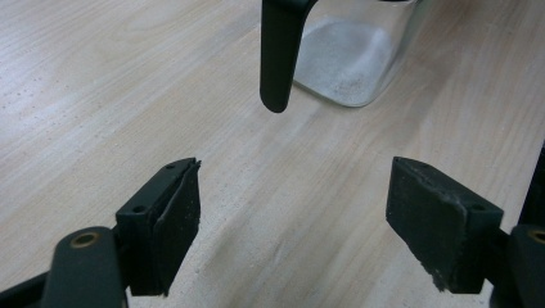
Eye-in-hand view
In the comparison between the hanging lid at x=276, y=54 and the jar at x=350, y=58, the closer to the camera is the hanging lid.
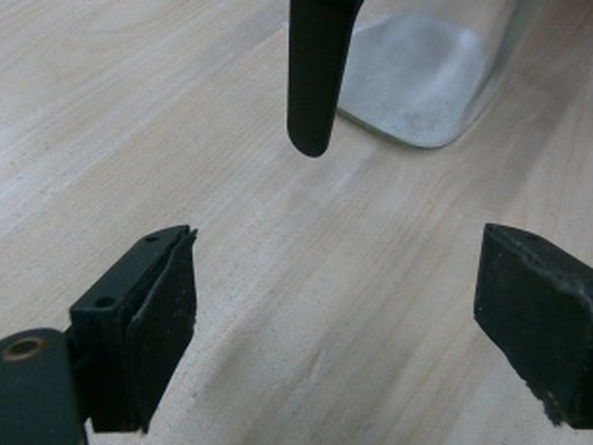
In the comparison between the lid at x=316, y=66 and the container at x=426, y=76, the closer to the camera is the lid.
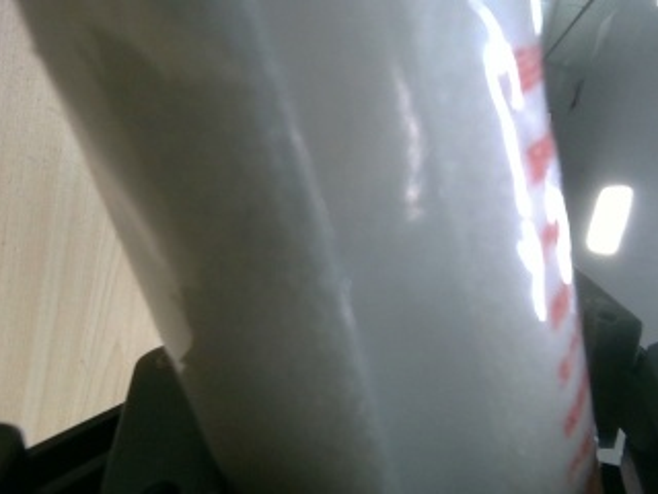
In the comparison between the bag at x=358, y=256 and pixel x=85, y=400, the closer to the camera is the bag at x=358, y=256.
